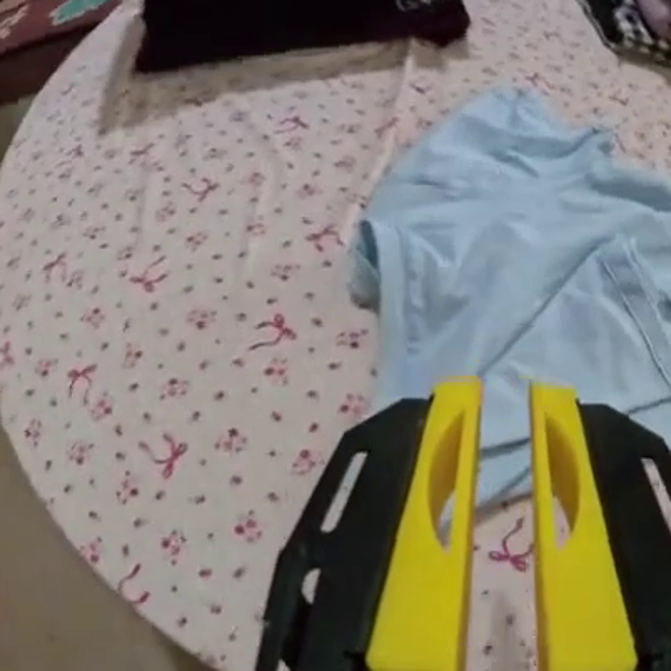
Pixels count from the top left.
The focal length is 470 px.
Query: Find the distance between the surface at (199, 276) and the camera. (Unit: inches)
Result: 12.9 in.
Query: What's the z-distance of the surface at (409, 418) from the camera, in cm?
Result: 10.6 cm.
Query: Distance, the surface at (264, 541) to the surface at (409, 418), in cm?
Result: 17.5 cm.
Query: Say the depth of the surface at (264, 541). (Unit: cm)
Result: 24.3 cm.
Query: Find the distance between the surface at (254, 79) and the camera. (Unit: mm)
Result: 434 mm.
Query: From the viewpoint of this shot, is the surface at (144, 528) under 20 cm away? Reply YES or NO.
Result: NO.
